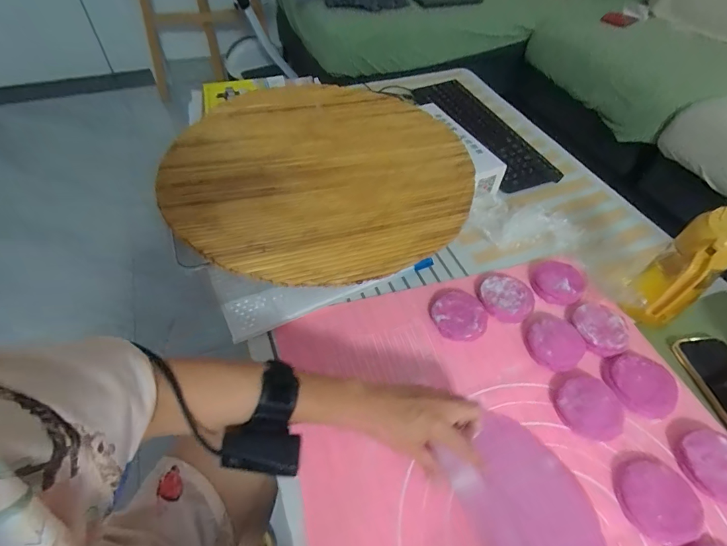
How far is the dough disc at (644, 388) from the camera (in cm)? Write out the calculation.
Endpoints: (601, 363), (677, 402)
Actual size ≈ 10.9 cm
Size in pixels = √((677 − 601)² + (402 − 363)²) = 85 px
Focal length ≈ 390 px
Depth = focal length × actual size / size in pixels = 390 × 10.9 / 85 = 50.0 cm
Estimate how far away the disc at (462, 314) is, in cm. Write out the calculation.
Endpoints: (429, 314), (487, 314)
Actual size ≈ 8.5 cm
Size in pixels = 487 − 429 = 58 px
Depth = focal length × actual size / size in pixels = 390 × 8.5 / 58 = 57.2 cm
